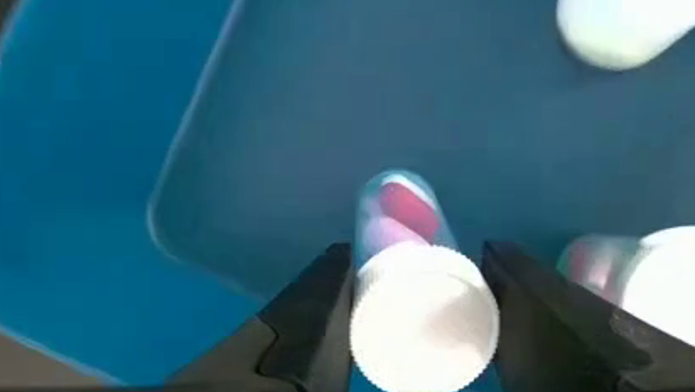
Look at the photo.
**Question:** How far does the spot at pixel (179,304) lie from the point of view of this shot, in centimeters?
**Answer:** 14.0 cm

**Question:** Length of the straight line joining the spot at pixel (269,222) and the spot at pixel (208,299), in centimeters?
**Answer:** 2.7 cm

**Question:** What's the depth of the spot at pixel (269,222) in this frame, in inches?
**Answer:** 6.3 in

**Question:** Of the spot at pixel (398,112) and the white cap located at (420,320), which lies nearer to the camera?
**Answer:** the white cap located at (420,320)

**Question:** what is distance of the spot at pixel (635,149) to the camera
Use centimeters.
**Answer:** 14.9 cm

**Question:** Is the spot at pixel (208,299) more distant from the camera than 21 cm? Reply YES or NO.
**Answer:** NO

